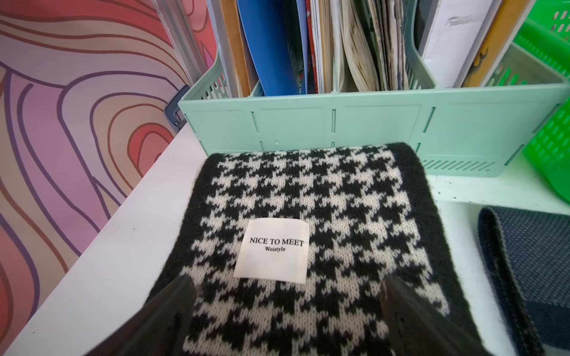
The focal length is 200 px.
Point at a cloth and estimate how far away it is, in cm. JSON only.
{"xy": [357, 190], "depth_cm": 15.8}
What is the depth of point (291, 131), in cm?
20.8
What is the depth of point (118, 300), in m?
0.180
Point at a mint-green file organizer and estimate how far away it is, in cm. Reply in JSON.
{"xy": [468, 129], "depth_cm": 17.1}
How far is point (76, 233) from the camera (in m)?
0.253
